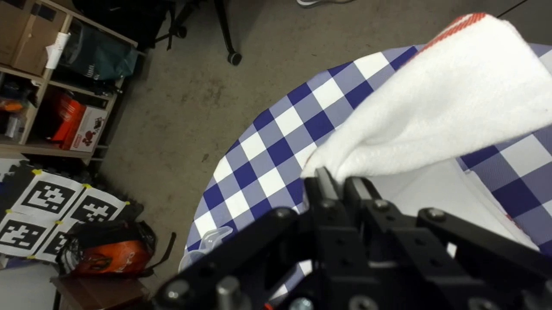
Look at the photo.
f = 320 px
<question>Which one's further back, the cloth at x=457, y=90 or the surface at x=368, y=221?</question>
<answer>The cloth at x=457, y=90</answer>
<question>camera to the surface at x=172, y=151 longer than camera to the surface at x=537, y=193? True or false?</question>
<answer>True</answer>
<question>What is the distance between the camera and the surface at x=153, y=128?</question>
<answer>183 cm</answer>
<question>In this picture, how far from the camera is the surface at x=432, y=29?</question>
<answer>119 cm</answer>
<question>Out of the surface at x=114, y=66 and the surface at x=405, y=29, which one is the farther away?</question>
<answer>The surface at x=114, y=66</answer>
